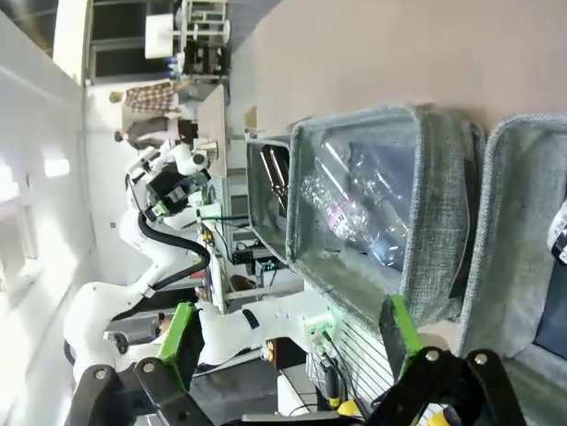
Prompt: How far back from the lens is pixel x=191, y=106?
Response: ~4.65 meters

Prompt: Tell me which of pixel x=240, y=251 and pixel x=66, y=176 is more distant from the lens.
Response: Pixel x=66, y=176

Prompt: Where along the depth axis is pixel x=30, y=172, counting from the camera?
Response: ~2.83 meters

Prompt: Which is nearer to the camera, would you say: pixel x=426, y=353 or pixel x=27, y=151?
Response: Pixel x=426, y=353

Prompt: Along the viewing direction, how far away is pixel x=62, y=381?
Response: ~2.54 meters

